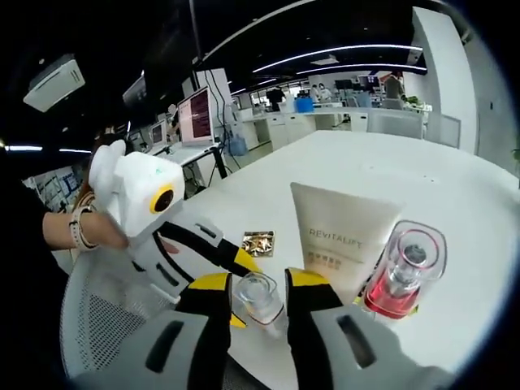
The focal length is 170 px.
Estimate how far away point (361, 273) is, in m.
0.078
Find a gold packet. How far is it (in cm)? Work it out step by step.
Location: (258, 242)
Endpoints: (241, 244), (274, 244)
Size in pixels = 274 - 241 = 33 px
Actual size ≈ 6.4 cm
Depth = focal length · actual size / size in pixels = 170 · 6.4 / 33 = 33.0 cm
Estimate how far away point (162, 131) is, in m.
1.283
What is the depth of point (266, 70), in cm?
466.7
